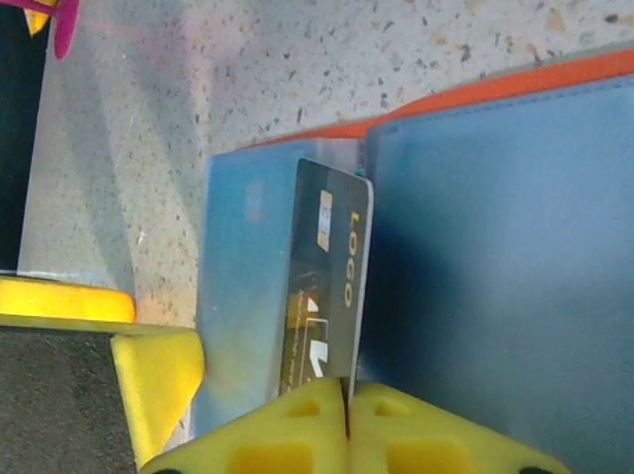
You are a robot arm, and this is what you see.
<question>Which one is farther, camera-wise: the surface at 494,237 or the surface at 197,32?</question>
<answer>surface at 197,32</answer>
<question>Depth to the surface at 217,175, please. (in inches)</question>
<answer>6.6</answer>
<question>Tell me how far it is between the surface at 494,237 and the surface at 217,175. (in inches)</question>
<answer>4.0</answer>
